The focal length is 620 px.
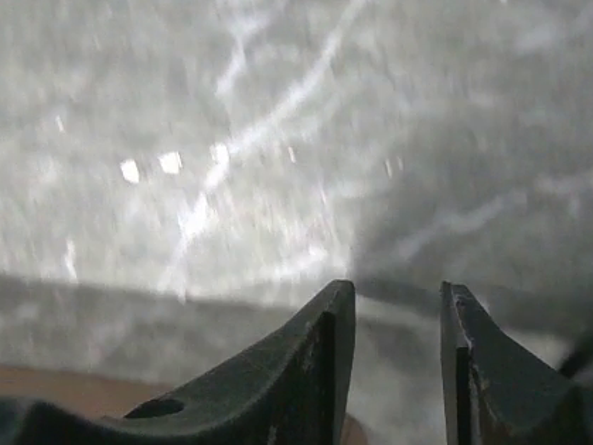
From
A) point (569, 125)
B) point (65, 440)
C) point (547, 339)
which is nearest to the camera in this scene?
point (65, 440)

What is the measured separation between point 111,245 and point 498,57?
0.356 ft

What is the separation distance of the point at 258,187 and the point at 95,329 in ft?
0.216

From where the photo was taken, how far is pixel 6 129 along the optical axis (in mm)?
165

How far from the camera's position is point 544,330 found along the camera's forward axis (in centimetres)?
14.7

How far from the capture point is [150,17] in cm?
14.4

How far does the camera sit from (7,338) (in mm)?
192

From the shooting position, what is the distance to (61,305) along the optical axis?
0.183m

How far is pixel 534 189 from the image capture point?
0.441 ft

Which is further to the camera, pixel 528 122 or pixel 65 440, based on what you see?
pixel 528 122

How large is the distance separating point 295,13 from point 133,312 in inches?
3.61

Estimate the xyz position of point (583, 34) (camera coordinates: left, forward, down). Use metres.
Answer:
(-0.060, 0.119, -0.040)

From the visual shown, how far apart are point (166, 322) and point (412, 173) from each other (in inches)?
3.15

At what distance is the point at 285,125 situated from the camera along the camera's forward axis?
14.5 centimetres

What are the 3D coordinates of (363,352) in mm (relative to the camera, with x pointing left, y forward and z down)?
(-18, 164, 34)

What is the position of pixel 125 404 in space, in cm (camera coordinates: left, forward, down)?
(4.7, 18.6, 5.1)

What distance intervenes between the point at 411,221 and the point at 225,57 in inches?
2.22

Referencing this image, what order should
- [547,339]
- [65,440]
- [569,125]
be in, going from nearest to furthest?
[65,440] < [569,125] < [547,339]

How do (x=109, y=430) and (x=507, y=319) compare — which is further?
(x=507, y=319)

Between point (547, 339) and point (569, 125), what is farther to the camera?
point (547, 339)

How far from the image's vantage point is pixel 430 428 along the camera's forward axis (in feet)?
0.550

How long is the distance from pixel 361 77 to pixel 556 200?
0.174 feet

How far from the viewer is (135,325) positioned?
7.05 inches
